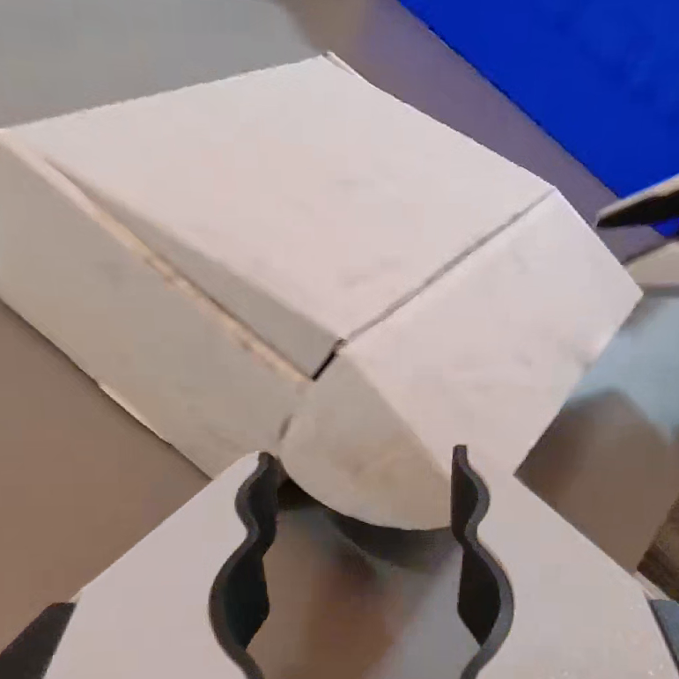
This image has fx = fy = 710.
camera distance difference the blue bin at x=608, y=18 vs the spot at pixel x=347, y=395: 0.303 meters
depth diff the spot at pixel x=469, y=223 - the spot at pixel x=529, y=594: 0.143 meters
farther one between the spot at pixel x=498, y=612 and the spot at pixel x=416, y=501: The spot at pixel x=416, y=501
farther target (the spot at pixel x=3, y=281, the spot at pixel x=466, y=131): The spot at pixel x=466, y=131
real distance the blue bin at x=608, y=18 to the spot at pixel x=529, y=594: 0.456 meters
